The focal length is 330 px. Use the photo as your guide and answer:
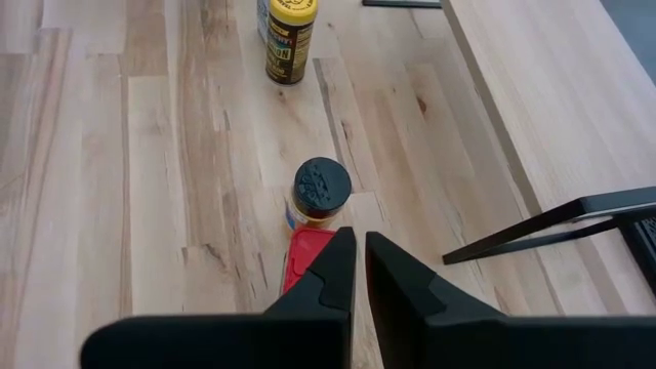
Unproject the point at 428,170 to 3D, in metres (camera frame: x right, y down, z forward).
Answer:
(0.124, -0.021, 0.414)

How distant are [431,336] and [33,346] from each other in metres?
0.356

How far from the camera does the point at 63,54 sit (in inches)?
14.76

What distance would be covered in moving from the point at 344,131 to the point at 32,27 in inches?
14.99

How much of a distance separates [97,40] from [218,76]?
146mm

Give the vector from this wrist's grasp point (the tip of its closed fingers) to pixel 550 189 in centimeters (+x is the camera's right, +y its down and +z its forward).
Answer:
(15.9, -1.7, 14.4)

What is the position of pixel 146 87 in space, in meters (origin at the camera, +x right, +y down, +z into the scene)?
(-0.211, -0.115, 0.380)

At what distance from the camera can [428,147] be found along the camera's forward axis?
42.8 centimetres

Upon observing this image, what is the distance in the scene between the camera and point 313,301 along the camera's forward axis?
0.202 ft

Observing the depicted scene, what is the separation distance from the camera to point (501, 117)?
27.1cm

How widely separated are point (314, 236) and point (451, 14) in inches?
9.64

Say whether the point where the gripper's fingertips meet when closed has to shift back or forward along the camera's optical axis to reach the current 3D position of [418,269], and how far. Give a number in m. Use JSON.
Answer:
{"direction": "back", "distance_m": 0.033}

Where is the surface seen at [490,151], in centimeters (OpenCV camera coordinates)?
(21.6, -4.9, 44.5)

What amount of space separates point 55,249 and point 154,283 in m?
0.093

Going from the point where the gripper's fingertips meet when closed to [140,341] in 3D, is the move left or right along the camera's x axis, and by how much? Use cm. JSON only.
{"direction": "left", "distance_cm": 3.1}

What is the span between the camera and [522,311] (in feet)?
1.214

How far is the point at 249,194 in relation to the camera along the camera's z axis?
1.172ft

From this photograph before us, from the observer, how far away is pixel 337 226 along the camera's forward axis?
363 mm

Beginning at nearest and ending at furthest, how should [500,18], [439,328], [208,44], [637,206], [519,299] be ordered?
[439,328] → [637,206] → [500,18] → [519,299] → [208,44]

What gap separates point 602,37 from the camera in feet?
1.120

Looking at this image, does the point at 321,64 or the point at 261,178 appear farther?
the point at 321,64

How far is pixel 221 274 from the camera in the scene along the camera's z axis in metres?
0.322

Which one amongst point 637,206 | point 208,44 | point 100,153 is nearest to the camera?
point 637,206

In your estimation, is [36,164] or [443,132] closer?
[36,164]

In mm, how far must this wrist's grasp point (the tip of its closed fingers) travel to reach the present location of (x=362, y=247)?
250

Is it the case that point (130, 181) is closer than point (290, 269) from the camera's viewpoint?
No

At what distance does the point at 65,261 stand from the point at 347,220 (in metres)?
0.271
